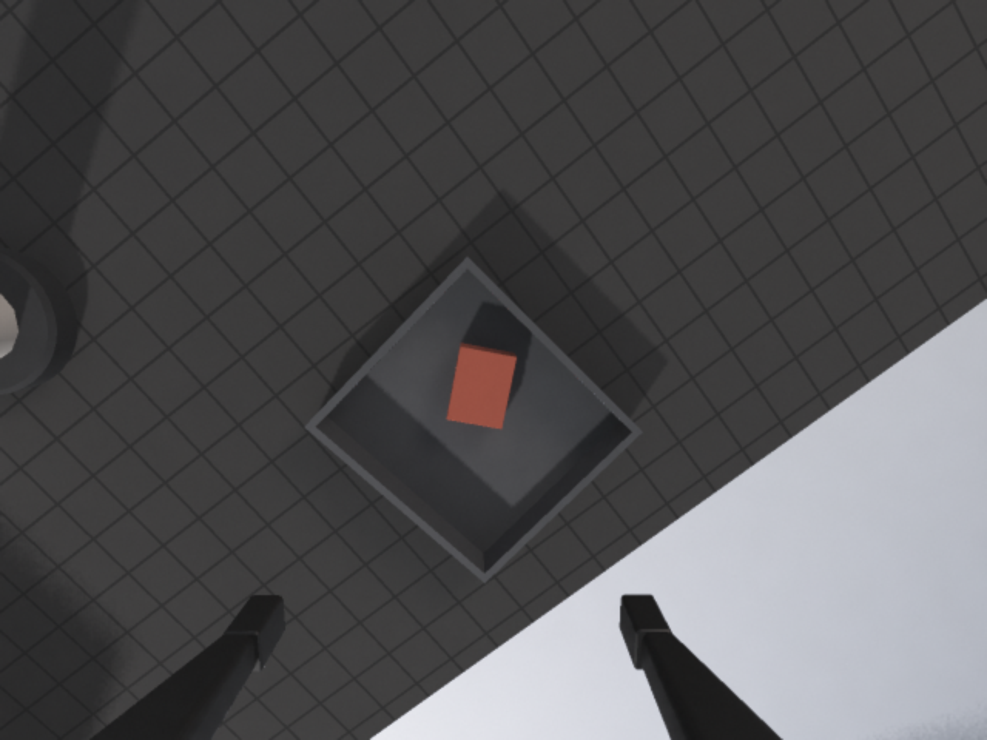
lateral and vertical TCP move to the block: right: 6 mm and up: 27 mm
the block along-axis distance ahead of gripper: 188 mm
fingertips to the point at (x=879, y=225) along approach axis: 220 mm
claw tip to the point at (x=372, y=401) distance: 215 mm
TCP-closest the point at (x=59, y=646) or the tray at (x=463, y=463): the tray
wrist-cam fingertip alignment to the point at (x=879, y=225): right: 269 mm and up: 128 mm
